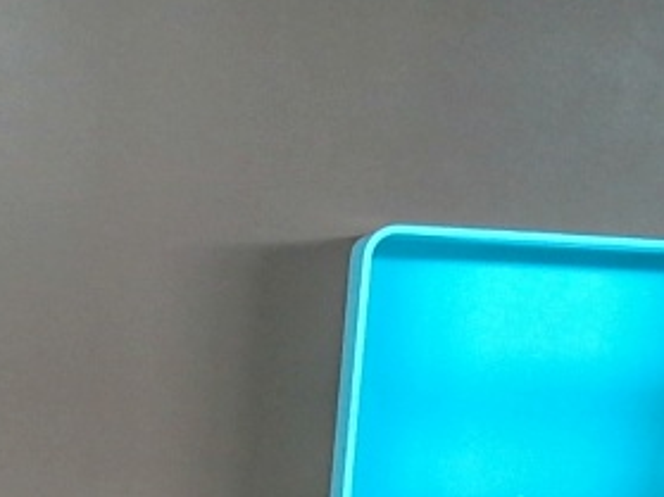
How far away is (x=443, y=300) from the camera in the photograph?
20.06 inches

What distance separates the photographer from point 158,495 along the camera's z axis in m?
0.494

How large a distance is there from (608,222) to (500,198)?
0.193 ft

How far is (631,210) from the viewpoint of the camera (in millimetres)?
518

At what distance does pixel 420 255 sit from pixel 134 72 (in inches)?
6.98

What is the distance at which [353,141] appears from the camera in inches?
19.57

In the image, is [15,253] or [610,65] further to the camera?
[610,65]

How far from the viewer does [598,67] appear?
51.1cm

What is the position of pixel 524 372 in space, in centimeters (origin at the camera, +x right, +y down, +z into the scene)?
(10.4, 6.9, 51.8)

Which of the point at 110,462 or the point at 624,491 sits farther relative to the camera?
the point at 624,491

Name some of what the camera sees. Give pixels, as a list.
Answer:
- turquoise bin [619,248]

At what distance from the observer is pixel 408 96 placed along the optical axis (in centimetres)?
50.0

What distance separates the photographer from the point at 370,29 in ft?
1.623

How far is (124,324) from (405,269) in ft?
0.503

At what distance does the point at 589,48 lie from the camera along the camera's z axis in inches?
20.08

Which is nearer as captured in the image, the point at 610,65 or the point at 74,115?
the point at 74,115

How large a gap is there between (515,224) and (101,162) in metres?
0.221

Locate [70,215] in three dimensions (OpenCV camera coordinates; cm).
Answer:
(-13.8, -1.8, 48.0)
